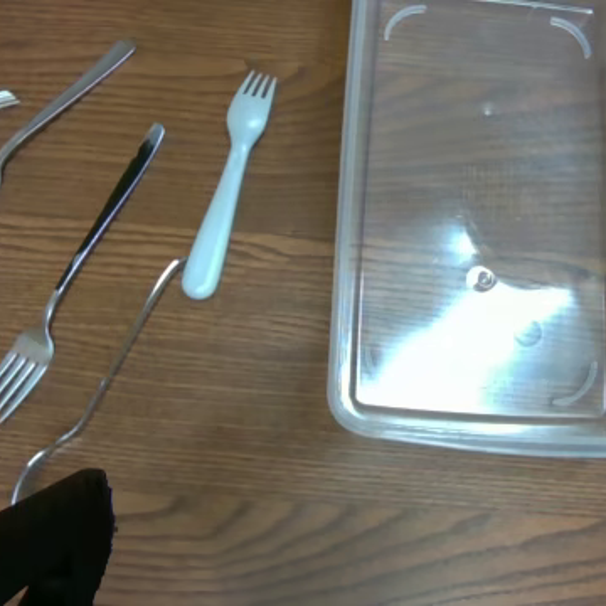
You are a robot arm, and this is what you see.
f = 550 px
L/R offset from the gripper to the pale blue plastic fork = Left 101 mm
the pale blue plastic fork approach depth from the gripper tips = 277 mm
